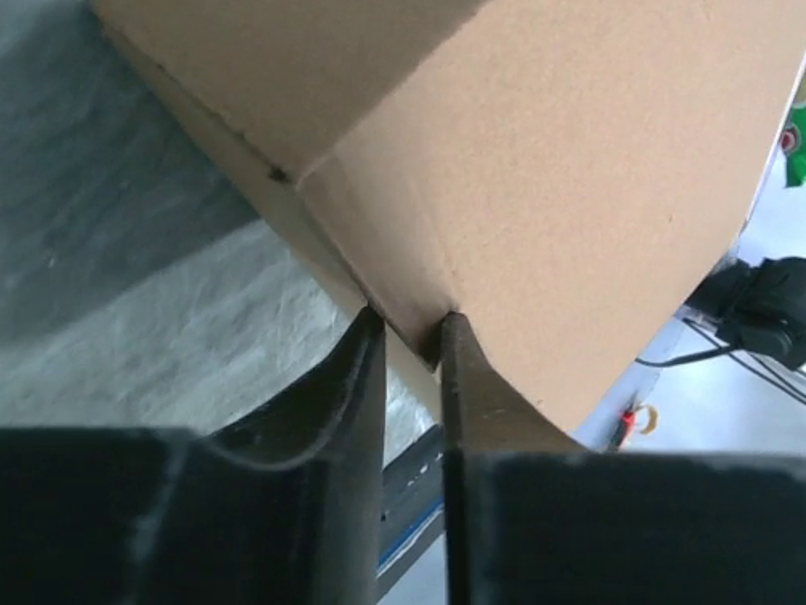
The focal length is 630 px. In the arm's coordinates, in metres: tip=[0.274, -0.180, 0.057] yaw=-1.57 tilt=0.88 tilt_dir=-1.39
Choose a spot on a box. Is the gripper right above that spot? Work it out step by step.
Box: pixel (496, 85)
Spot straight below the gripper: (282, 231)
Error right in the image ≈ 0.011 m
Error up in the image ≈ 0.061 m
Image right, in the arm's axes = (cos(yaw), sin(yaw)) = (cos(-1.57), sin(-1.57)) = (0.001, -1.000)
Image up, in the arm's axes = (-sin(yaw), cos(yaw)) = (1.000, 0.001)
Move = error right × image right + error up × image up = 0.011 × (0.001, -1.000) + 0.061 × (1.000, 0.001) = (0.061, -0.011) m
Target = tip + move = (0.274, -0.180) + (0.061, -0.011) = (0.335, -0.191) m
Length of the move = √(0.061² + (-0.011)²) = 0.062 m
Lined up (within 0.02 m)? 0.062 ≥ 0.02, so no
